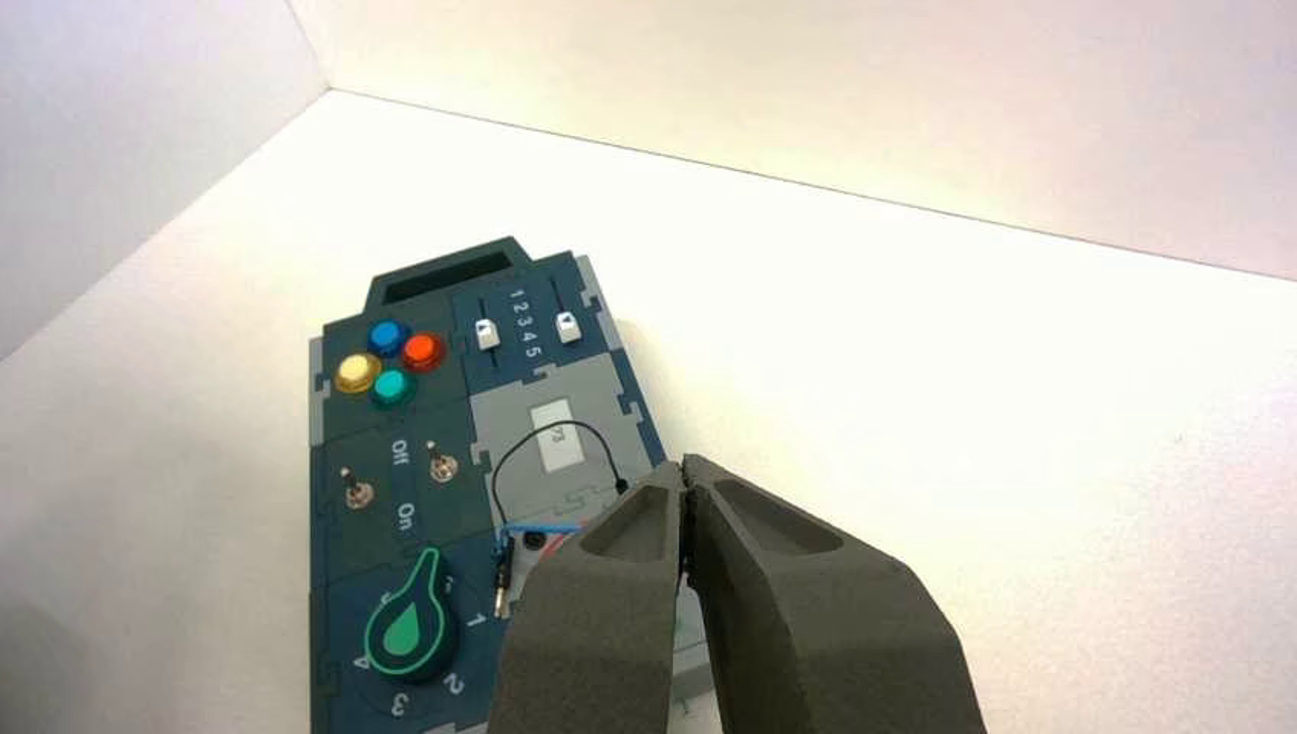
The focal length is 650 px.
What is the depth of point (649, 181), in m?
0.679
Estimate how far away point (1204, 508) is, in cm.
41.5
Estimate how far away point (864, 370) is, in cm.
50.9
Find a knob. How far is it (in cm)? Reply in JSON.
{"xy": [412, 635], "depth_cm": 32.9}
